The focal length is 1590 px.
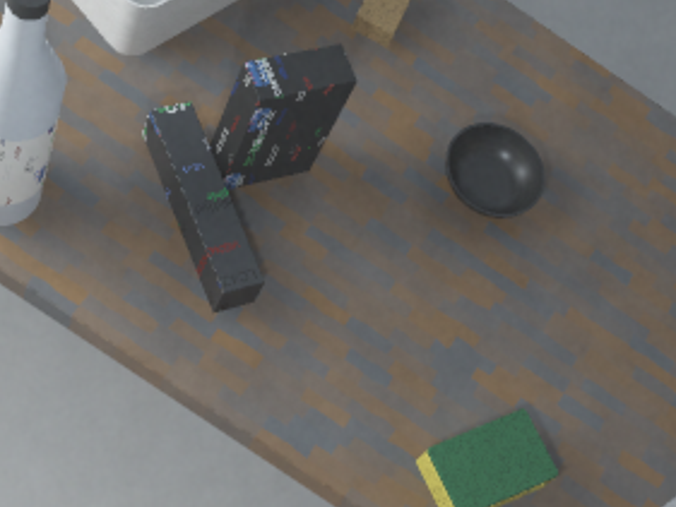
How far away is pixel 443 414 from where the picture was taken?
141.8 centimetres

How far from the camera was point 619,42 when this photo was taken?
8.682 ft

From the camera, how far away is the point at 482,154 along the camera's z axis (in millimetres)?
1542

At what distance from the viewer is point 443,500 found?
136.2 cm

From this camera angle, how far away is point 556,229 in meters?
1.536

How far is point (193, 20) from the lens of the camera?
1.512 meters

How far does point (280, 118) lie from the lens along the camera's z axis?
1359 millimetres

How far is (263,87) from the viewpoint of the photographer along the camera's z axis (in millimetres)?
1319
